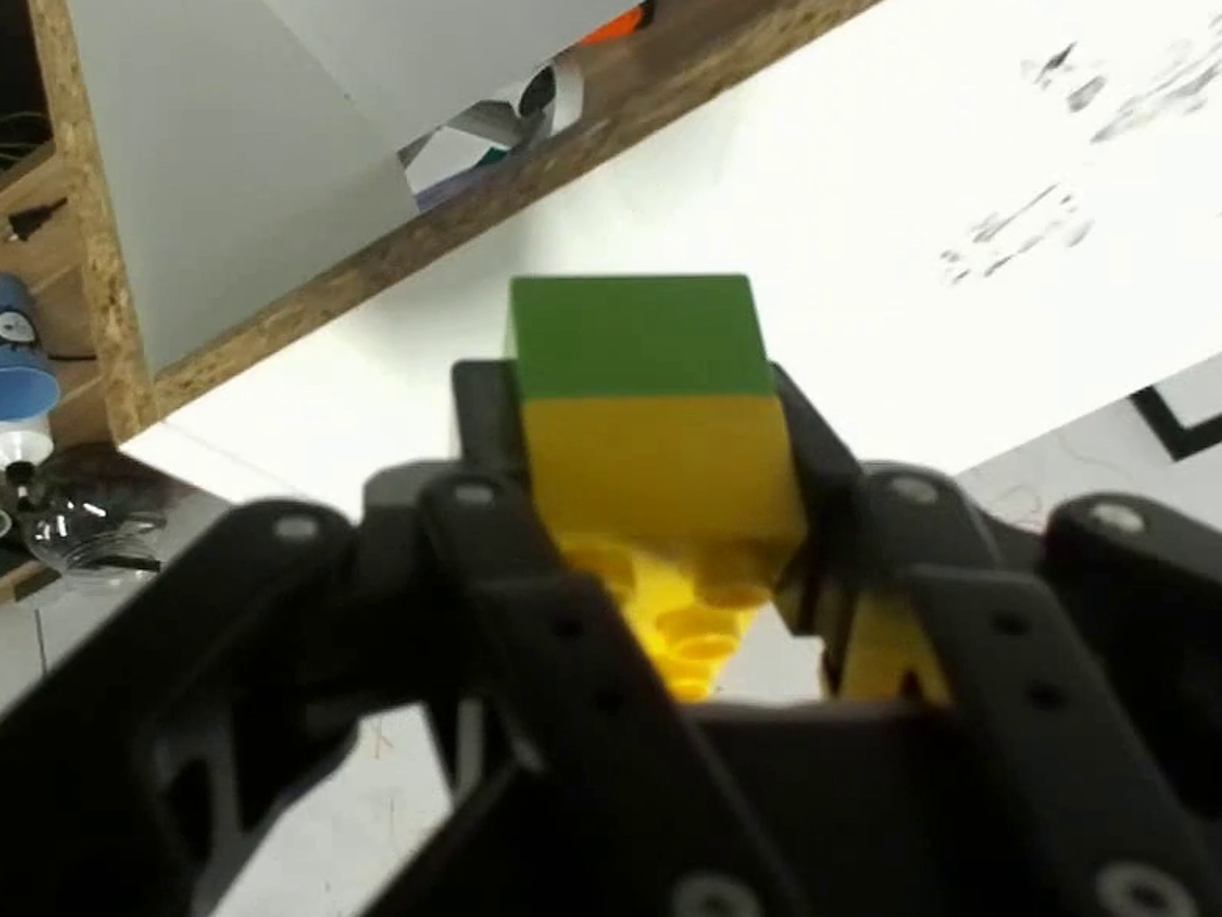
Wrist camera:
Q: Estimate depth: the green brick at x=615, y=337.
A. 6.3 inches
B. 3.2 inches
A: A.
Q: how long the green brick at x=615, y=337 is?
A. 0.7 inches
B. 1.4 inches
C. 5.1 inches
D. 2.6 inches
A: B.
